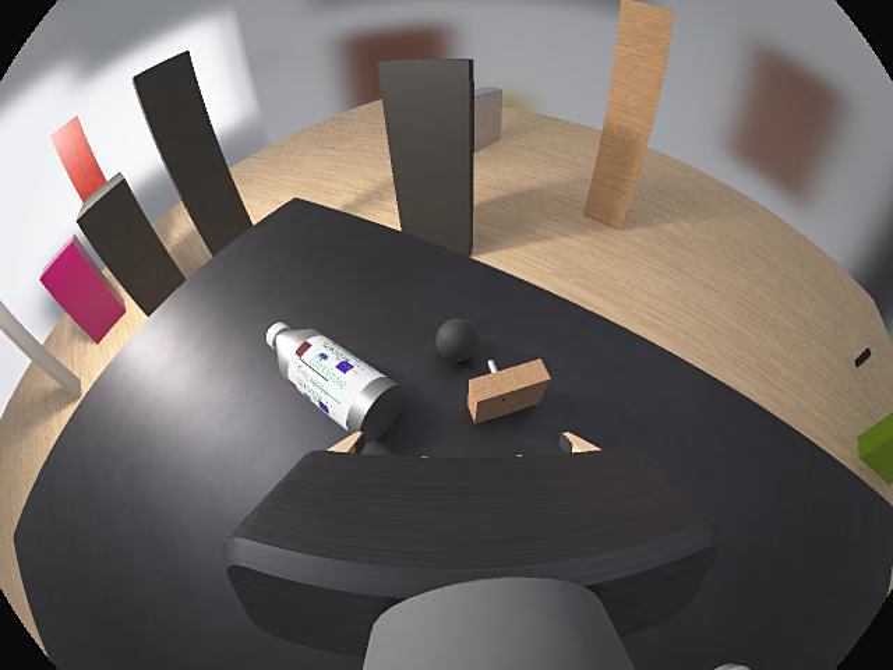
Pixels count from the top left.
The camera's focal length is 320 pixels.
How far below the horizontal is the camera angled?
about 53°
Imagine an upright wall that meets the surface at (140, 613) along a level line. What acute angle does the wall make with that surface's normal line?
about 0°
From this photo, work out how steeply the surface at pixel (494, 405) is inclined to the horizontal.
about 90°
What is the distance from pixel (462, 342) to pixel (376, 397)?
about 9.8 cm
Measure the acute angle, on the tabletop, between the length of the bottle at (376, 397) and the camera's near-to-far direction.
about 53°
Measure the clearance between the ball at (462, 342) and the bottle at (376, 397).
about 5.5 cm
